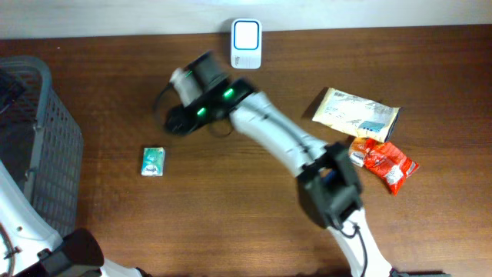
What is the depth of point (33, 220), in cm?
41.0
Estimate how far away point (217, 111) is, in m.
0.66
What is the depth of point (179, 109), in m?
0.75
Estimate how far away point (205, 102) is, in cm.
73.8
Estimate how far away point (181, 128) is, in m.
0.77
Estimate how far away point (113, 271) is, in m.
0.58
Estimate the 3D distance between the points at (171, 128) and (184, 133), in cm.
6.3
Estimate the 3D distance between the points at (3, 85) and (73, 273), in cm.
32.3
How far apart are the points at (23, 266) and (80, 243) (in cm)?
7.2
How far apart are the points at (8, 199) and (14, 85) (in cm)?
26.5
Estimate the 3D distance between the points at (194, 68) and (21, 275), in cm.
43.3
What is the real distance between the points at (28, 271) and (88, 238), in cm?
7.7
